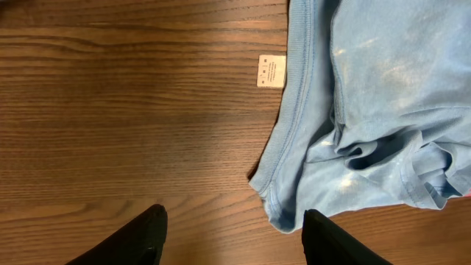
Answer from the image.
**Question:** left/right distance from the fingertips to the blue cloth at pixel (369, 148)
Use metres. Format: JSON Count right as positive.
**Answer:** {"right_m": 0.129}

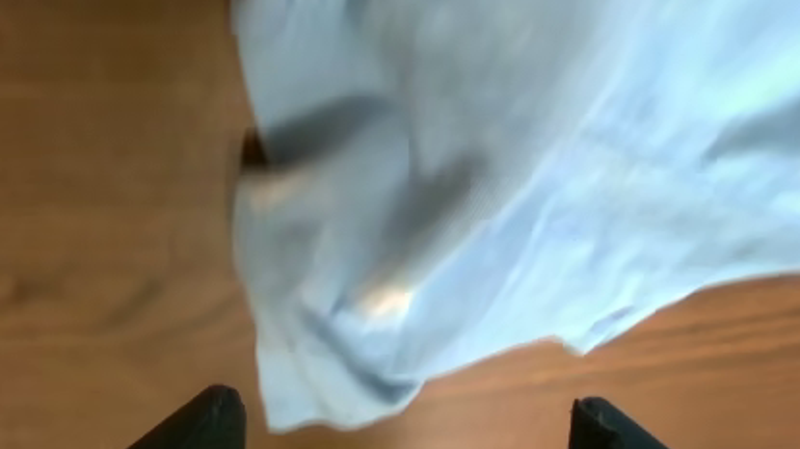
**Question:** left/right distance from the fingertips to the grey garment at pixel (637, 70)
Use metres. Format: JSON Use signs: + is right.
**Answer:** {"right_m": 0.059}

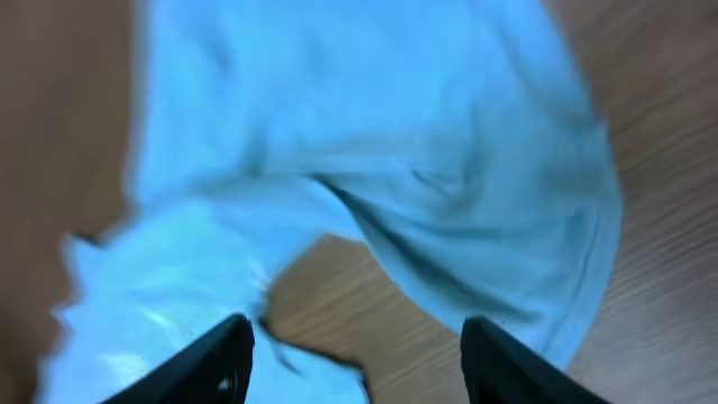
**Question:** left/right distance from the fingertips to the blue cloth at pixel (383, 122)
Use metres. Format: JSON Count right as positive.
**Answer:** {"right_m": 0.015}

